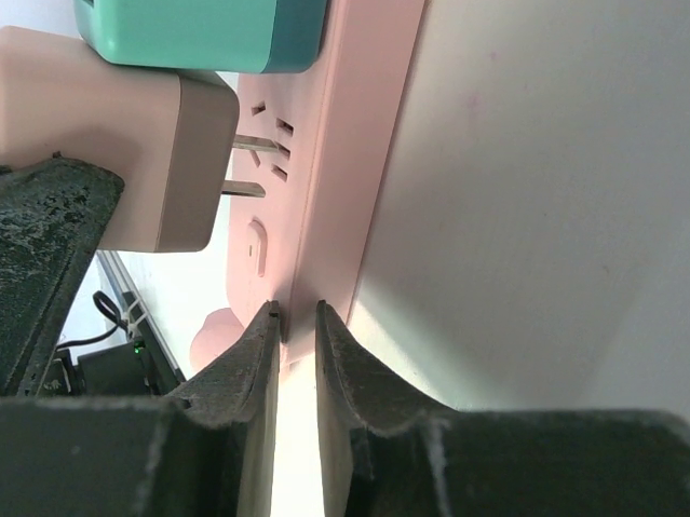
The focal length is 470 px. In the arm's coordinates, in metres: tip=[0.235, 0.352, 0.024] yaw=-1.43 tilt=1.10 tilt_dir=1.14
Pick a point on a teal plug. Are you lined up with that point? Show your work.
Teal plug: at (244, 36)
Spot straight below the gripper: (299, 310)
Error right in the image ~ 0.019 m, ignoring height (the point only appears left of the landing spot because of the viewpoint)
Error up in the image ~ 0.078 m
Image right, in the arm's axes = (cos(yaw), sin(yaw)) = (cos(-1.43), sin(-1.43)) = (0.140, -0.990)
Image up, in the arm's axes = (-sin(yaw), cos(yaw)) = (0.990, 0.140)
Move = error right * image right + error up * image up = 0.019 * (0.140, -0.990) + 0.078 * (0.990, 0.140) = (0.080, -0.008) m
Target = tip + move = (0.235, 0.352) + (0.080, -0.008) = (0.315, 0.344) m
Length of the move = sqrt(0.080**2 + (-0.008)**2) = 0.080 m
Lined up (within 0.02 m)? 0.080 >= 0.02, so no
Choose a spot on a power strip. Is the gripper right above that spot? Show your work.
Power strip: at (324, 109)
Spot straight below the gripper: (299, 310)
Error right in the image ~ 0.017 m
Error up in the image ~ 0.063 m
Image right, in the arm's axes = (cos(yaw), sin(yaw)) = (cos(-1.43), sin(-1.43)) = (0.140, -0.990)
Image up, in the arm's axes = (-sin(yaw), cos(yaw)) = (0.990, 0.140)
Move = error right * image right + error up * image up = 0.017 * (0.140, -0.990) + 0.063 * (0.990, 0.140) = (0.065, -0.008) m
Target = tip + move = (0.235, 0.352) + (0.065, -0.008) = (0.300, 0.344) m
Length of the move = sqrt(0.065**2 + (-0.008)**2) = 0.065 m
Lined up (within 0.02 m)? 0.065 >= 0.02, so no
